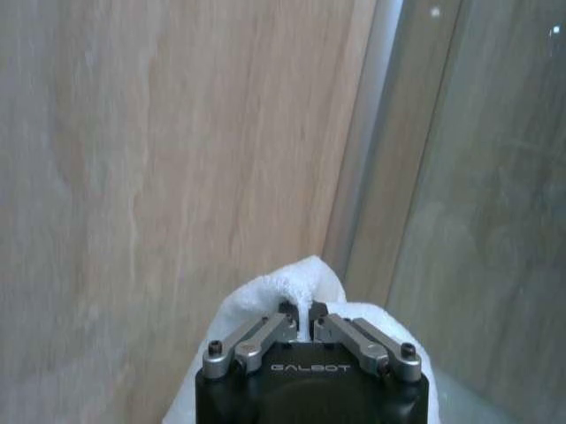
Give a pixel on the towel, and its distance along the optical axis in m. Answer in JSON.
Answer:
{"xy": [265, 296], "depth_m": 0.192}

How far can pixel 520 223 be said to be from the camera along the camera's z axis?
0.410 meters

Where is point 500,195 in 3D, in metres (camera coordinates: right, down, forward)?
(0.312, -0.021, 0.421)

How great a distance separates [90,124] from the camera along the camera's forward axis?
0.672 feet

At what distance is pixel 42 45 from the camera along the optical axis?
175 millimetres

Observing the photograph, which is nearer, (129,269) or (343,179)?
(129,269)

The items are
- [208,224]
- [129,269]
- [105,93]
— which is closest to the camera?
[105,93]

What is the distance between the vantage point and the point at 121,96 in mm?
216

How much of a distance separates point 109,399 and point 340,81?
1.398 feet

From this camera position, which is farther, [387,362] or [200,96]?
[200,96]

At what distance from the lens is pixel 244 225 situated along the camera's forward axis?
36.4 cm

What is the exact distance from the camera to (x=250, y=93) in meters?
0.315

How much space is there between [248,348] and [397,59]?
47.6 cm

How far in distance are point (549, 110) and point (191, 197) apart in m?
0.469

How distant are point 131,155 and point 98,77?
49 mm

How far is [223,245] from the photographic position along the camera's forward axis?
1.128ft

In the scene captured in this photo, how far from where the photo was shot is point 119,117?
218 mm

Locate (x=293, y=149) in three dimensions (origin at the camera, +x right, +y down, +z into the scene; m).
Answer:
(0.009, -0.069, 0.405)
